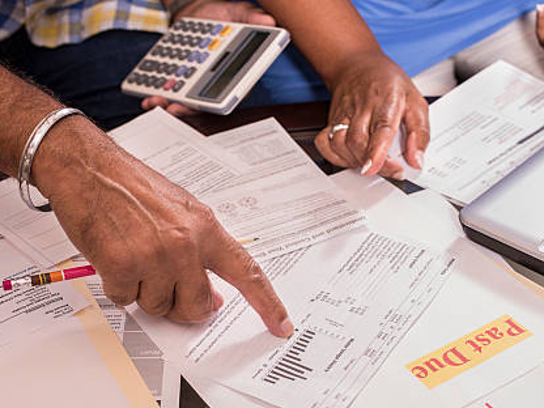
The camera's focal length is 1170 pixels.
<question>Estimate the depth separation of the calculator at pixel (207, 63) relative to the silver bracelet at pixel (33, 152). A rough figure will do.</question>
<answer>20 centimeters.</answer>
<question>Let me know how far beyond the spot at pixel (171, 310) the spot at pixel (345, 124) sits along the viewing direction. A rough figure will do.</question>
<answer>14 centimeters.</answer>
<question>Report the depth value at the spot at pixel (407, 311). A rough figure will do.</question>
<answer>74 centimeters.</answer>
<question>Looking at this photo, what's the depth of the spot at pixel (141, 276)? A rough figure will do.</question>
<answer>72 centimeters.</answer>
